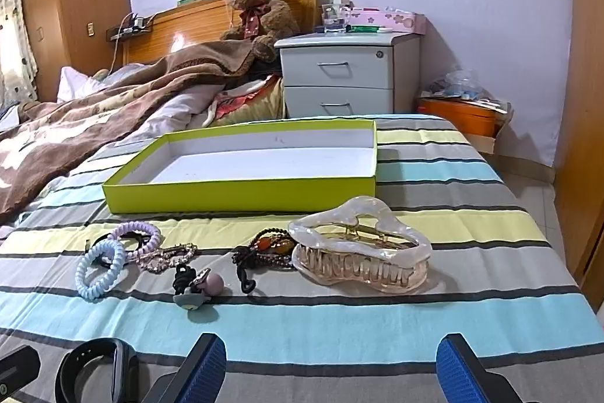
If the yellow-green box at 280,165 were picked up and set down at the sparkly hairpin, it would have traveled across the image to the right.
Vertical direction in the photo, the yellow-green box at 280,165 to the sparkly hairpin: down.
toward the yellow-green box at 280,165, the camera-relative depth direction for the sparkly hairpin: farther
